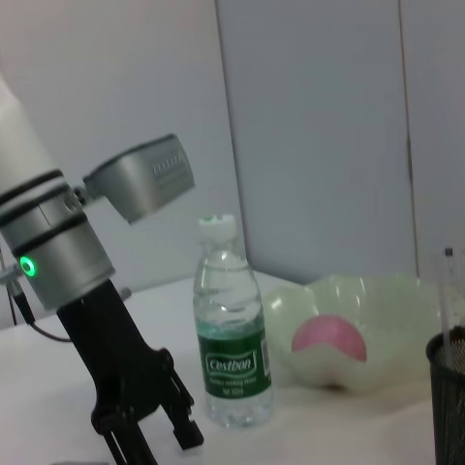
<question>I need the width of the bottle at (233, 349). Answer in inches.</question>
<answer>2.2 in.</answer>
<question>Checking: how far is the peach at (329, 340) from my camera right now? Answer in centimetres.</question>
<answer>52.9 cm.</answer>
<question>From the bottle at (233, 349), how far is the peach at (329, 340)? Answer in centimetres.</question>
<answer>10.1 cm.</answer>
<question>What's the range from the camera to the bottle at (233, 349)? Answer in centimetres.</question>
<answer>48.3 cm.</answer>
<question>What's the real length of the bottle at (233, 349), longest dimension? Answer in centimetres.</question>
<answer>18.2 cm.</answer>
